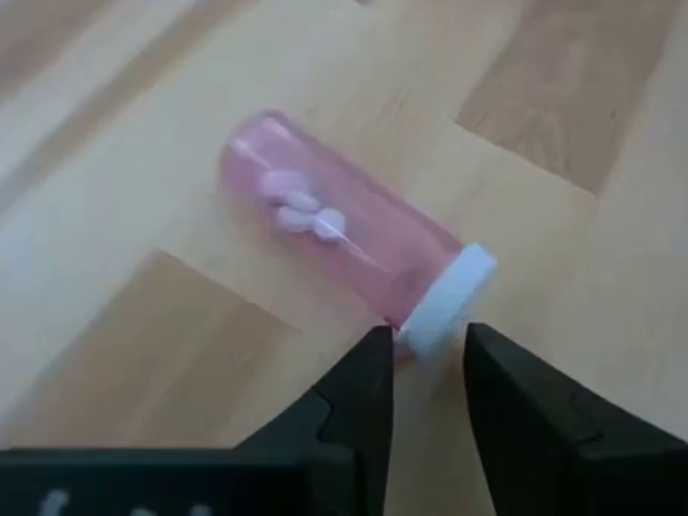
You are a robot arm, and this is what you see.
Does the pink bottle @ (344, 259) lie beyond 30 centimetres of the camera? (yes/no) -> No
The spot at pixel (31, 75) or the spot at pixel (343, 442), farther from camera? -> The spot at pixel (31, 75)
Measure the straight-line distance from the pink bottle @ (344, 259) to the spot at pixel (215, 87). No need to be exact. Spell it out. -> Seven centimetres
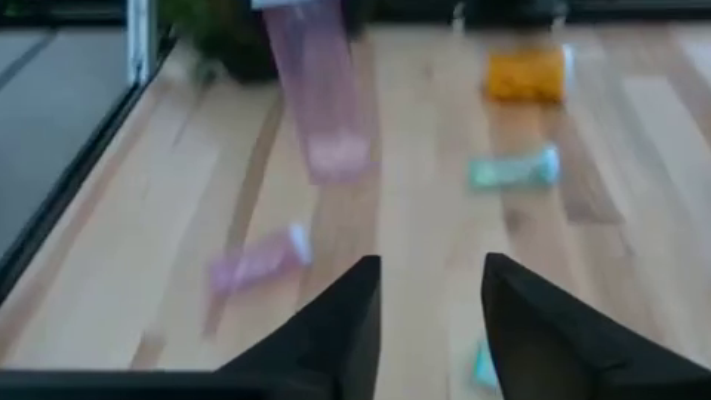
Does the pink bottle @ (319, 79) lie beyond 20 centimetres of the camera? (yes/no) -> No
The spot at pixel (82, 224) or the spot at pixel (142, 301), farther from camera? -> The spot at pixel (82, 224)
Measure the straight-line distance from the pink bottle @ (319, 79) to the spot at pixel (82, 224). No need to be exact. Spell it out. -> Twenty-eight centimetres
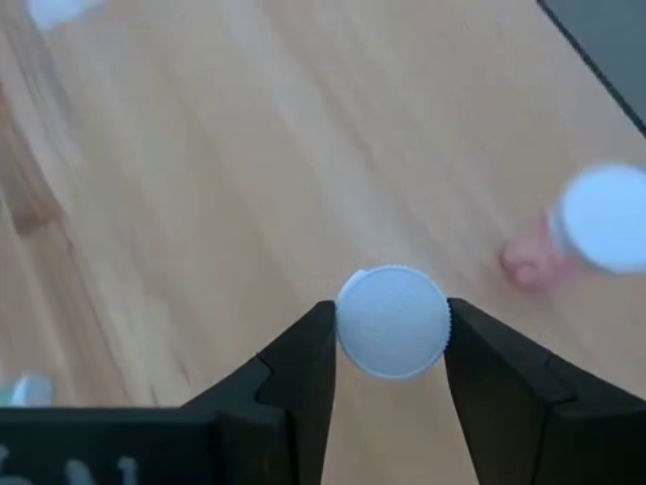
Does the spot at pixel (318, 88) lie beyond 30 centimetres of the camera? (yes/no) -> No
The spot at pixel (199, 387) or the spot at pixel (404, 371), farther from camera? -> The spot at pixel (199, 387)
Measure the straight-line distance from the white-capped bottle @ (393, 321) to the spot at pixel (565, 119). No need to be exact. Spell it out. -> Thirteen centimetres
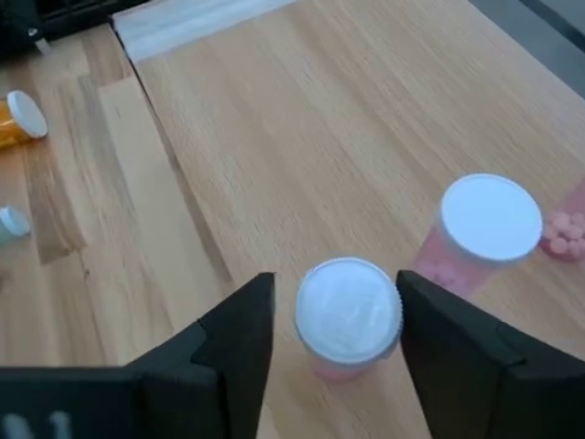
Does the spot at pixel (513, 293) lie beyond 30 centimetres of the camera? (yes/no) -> No
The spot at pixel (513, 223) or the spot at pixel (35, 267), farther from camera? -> The spot at pixel (35, 267)
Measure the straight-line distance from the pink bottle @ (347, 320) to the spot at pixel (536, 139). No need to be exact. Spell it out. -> Fifteen centimetres
